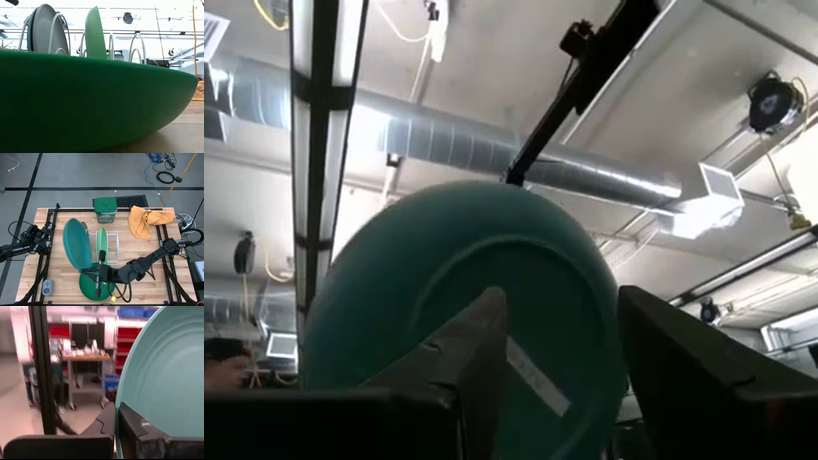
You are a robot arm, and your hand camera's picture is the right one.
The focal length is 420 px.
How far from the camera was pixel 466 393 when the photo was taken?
61mm

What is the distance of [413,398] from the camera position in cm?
4.3

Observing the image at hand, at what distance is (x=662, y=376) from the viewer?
78 mm

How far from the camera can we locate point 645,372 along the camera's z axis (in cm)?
8.6

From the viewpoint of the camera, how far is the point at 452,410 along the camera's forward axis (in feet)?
0.182

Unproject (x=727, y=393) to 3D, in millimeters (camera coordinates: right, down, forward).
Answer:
(31, 23, 57)

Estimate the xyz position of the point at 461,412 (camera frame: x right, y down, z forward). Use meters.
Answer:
(-0.007, 0.027, 0.060)

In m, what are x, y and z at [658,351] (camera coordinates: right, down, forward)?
(0.029, 0.023, 0.079)

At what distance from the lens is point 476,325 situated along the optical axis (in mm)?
80

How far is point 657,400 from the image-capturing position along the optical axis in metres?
0.081

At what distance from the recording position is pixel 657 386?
81 millimetres

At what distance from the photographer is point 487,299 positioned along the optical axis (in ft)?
0.313
